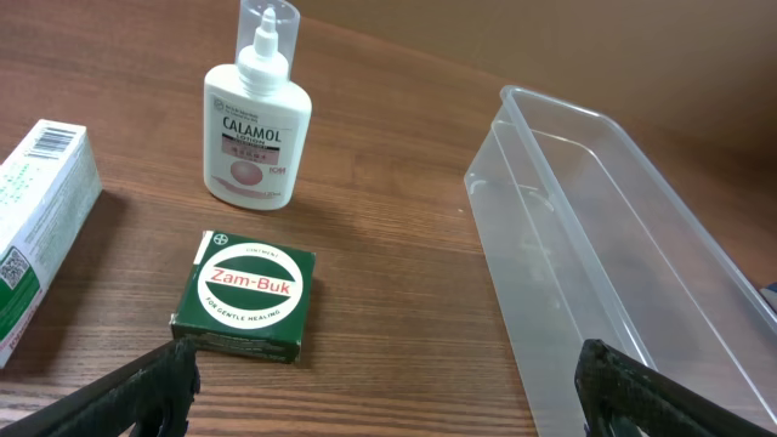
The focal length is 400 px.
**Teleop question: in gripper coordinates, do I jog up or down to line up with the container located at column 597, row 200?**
Down

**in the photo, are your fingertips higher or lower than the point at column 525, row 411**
Higher

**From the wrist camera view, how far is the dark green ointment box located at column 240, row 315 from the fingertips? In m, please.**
0.134 metres

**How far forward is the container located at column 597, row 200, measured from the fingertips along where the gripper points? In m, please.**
0.274 metres

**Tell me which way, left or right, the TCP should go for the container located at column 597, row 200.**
Right

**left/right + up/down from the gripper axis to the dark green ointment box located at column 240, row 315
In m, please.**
Left by 0.077 metres, down by 0.063 metres

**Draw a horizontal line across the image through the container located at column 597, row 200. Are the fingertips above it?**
No

